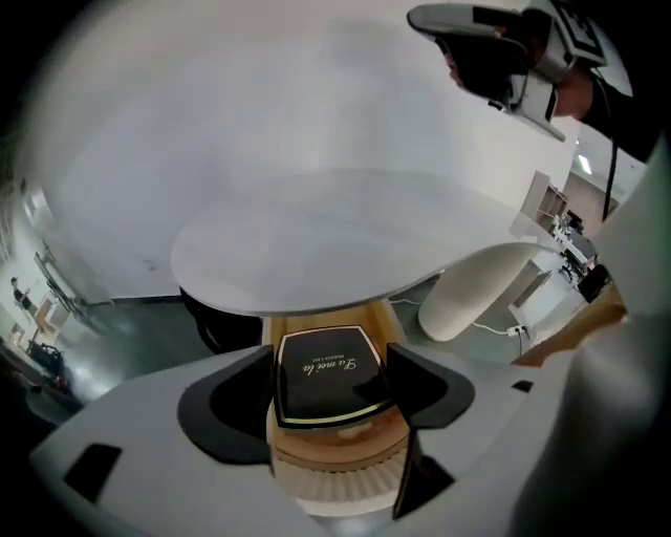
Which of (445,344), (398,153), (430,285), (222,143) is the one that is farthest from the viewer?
(430,285)

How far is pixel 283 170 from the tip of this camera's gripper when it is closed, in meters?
0.633

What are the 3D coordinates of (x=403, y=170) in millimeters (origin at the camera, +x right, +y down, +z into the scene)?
(302, -424, 579)

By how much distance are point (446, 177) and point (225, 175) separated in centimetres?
97.3

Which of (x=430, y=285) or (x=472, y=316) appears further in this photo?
(x=430, y=285)

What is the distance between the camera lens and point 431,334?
706mm

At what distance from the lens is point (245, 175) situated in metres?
0.517

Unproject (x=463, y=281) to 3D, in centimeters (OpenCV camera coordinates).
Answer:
(50.2, 4.7, 50.2)

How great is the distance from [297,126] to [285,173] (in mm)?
178

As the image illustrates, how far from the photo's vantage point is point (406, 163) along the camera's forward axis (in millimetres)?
555

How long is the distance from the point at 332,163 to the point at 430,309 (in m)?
0.784

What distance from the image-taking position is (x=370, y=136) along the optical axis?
0.480m

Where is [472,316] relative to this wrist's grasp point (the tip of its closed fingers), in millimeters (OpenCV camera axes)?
(594, 149, 425)

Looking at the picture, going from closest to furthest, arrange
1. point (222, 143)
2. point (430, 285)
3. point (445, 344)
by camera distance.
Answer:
point (222, 143) → point (445, 344) → point (430, 285)

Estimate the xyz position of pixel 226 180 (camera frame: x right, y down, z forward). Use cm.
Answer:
(-42.0, -35.3, 51.3)

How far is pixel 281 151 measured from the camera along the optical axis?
48.2 cm

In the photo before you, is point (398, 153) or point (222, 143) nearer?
point (222, 143)

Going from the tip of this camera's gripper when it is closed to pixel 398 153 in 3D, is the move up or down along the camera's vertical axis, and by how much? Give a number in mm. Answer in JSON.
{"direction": "up", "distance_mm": 522}

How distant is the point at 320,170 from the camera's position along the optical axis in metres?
0.550

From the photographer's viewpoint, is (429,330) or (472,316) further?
(429,330)

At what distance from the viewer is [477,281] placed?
1.495 ft

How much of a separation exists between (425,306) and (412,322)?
123 millimetres

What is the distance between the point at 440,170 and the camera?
0.578m

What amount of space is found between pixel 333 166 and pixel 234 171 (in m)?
0.388

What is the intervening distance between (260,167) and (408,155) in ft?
1.944

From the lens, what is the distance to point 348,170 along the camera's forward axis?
22.04 inches

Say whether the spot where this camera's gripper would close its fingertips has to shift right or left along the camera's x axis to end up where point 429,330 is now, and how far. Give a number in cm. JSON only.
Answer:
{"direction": "right", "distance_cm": 49.1}
